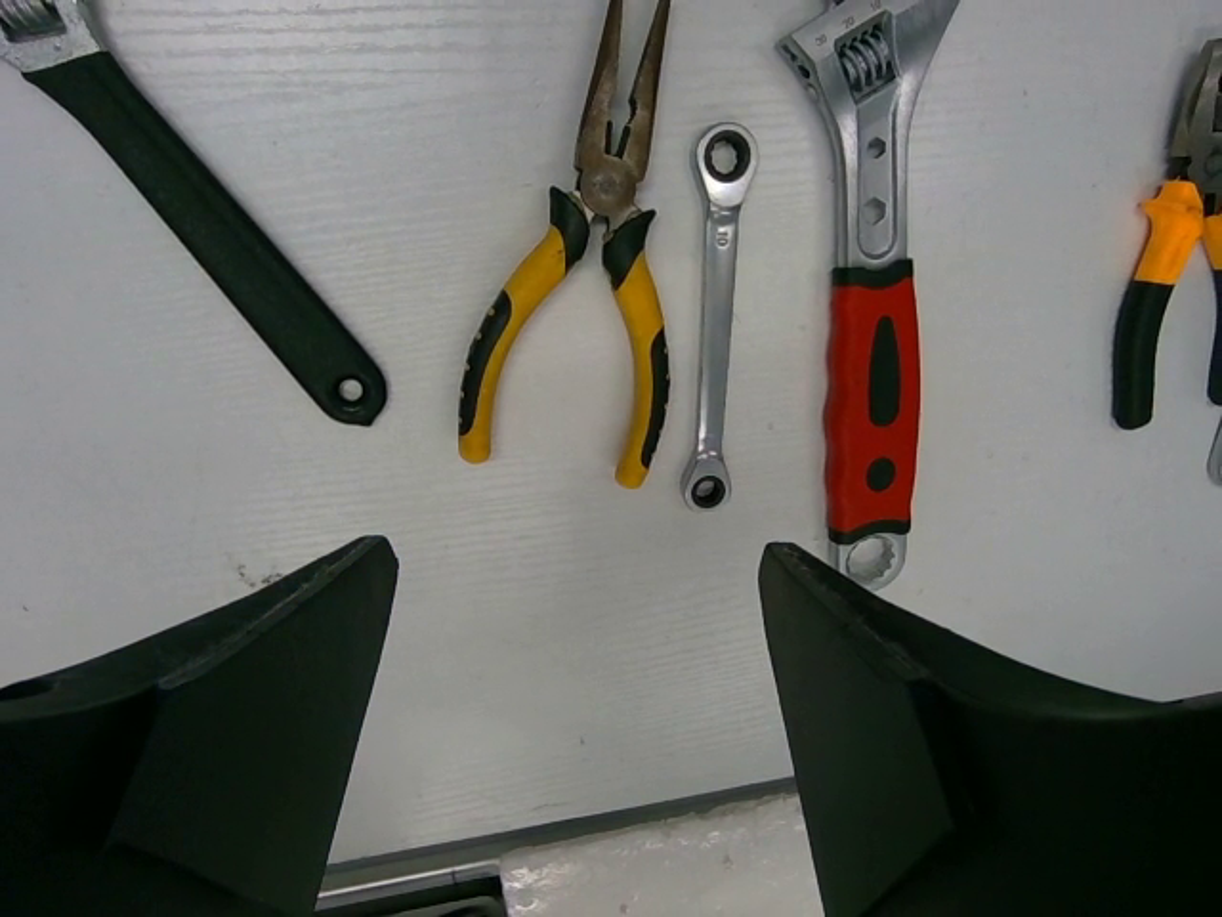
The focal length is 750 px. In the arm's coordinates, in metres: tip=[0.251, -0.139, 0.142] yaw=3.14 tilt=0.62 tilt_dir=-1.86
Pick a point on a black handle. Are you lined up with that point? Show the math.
Black handle: pixel (294, 323)
Where the gripper would land, going straight down: (519, 415)
Error right in the image ≈ -0.072 m
Error up in the image ≈ 0.035 m
Image right, in the arm's axes = (cos(yaw), sin(yaw)) = (cos(3.14), sin(3.14)) = (-1.000, 0.002)
Image up, in the arm's axes = (-sin(yaw), cos(yaw)) = (-0.002, -1.000)
Move = error right * image right + error up * image up = -0.072 * (-1.000, 0.002) + 0.035 * (-0.002, -1.000) = (0.072, -0.035) m
New position = tip + move = (0.251, -0.139) + (0.072, -0.035) = (0.323, -0.174) m
Distance to move = sqrt(0.072^2 + (-0.035)^2) = 0.080 m
Lined up (within 0.02 m)? 0.080 >= 0.02, so no
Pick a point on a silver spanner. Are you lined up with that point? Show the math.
Silver spanner: pixel (728, 153)
Where the gripper would land, going straight down: (519, 415)
Error right in the image ≈ 0.073 m
Error up in the image ≈ 0.089 m
Image right, in the arm's axes = (cos(yaw), sin(yaw)) = (cos(3.14), sin(3.14)) = (-1.000, 0.002)
Image up, in the arm's axes = (-sin(yaw), cos(yaw)) = (-0.002, -1.000)
Move = error right * image right + error up * image up = 0.073 * (-1.000, 0.002) + 0.089 * (-0.002, -1.000) = (-0.073, -0.089) m
New position = tip + move = (0.251, -0.139) + (-0.073, -0.089) = (0.178, -0.228) m
Distance to move = sqrt((-0.073)^2 + (-0.089)^2) = 0.115 m
Lined up (within 0.02 m)? 0.115 >= 0.02, so no
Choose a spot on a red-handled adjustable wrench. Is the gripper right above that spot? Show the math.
Red-handled adjustable wrench: pixel (863, 56)
Where the gripper would land, going straight down: (519, 415)
Error right in the image ≈ 0.112 m
Error up in the image ≈ 0.118 m
Image right, in the arm's axes = (cos(yaw), sin(yaw)) = (cos(3.14), sin(3.14)) = (-1.000, 0.002)
Image up, in the arm's axes = (-sin(yaw), cos(yaw)) = (-0.002, -1.000)
Move = error right * image right + error up * image up = 0.112 * (-1.000, 0.002) + 0.118 * (-0.002, -1.000) = (-0.112, -0.118) m
New position = tip + move = (0.251, -0.139) + (-0.112, -0.118) = (0.139, -0.257) m
Distance to move = sqrt((-0.112)^2 + (-0.118)^2) = 0.163 m
Lined up (within 0.02 m)? 0.163 >= 0.02, so no
